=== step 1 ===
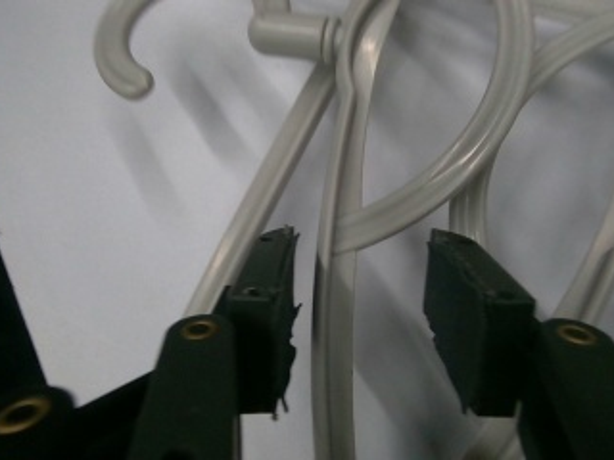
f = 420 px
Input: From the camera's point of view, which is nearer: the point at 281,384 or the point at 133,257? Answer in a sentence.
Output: Of the point at 133,257 and the point at 281,384, the one nearer the lens is the point at 281,384.
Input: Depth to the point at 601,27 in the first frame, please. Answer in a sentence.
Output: The point at 601,27 in the first frame appears at a camera distance of 0.121m.
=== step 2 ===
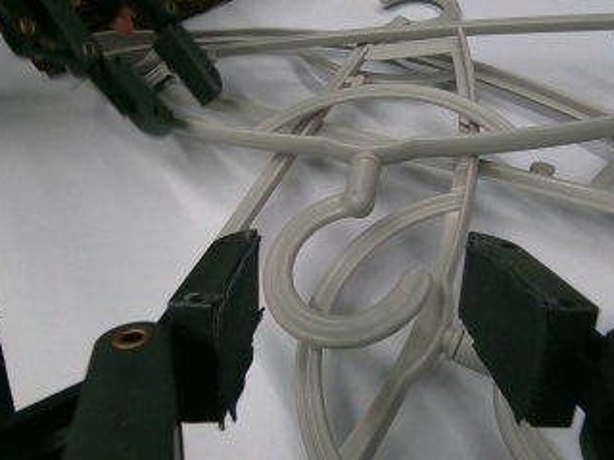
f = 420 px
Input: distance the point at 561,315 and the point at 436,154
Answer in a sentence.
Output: The real-world distance between the point at 561,315 and the point at 436,154 is approximately 0.126m.
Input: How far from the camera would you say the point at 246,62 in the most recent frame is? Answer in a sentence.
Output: The depth of the point at 246,62 in the most recent frame is 0.303m.
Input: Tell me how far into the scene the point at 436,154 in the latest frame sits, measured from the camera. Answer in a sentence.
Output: The picture puts the point at 436,154 in the latest frame at a depth of 0.183m.
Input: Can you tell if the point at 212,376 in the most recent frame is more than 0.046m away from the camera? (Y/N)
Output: Y
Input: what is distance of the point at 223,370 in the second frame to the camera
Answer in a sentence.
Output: The point at 223,370 in the second frame has a depth from the camera of 0.072m.
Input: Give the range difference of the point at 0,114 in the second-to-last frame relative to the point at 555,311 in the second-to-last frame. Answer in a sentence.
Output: Along the depth axis, the point at 0,114 in the second-to-last frame lies beyond the point at 555,311 in the second-to-last frame by 0.076m.
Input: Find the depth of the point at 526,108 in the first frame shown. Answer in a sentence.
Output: The point at 526,108 in the first frame shown sits 0.146m from the camera.
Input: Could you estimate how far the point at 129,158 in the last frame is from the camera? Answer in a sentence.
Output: The distance between the lens and the point at 129,158 in the last frame is 0.262m.
